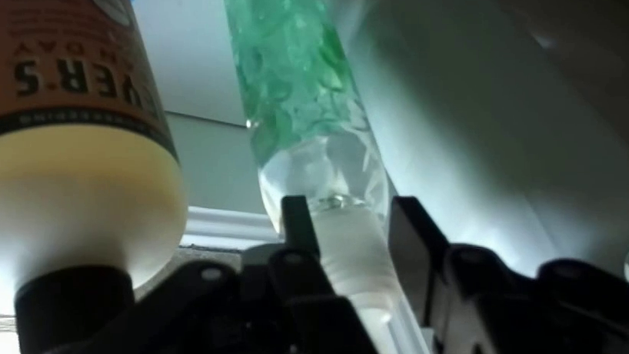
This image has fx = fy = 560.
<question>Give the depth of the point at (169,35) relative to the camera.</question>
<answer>Estimated at 23.7 cm.</answer>
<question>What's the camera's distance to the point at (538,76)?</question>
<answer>Approximately 22.2 cm.</answer>
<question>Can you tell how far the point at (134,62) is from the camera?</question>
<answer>About 14.5 cm.</answer>
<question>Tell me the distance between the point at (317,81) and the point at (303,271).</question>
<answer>It comes to 7.9 cm.</answer>
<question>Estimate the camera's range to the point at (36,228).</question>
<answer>Somewhere near 11.2 cm.</answer>
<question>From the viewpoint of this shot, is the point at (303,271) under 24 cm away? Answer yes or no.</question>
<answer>yes</answer>
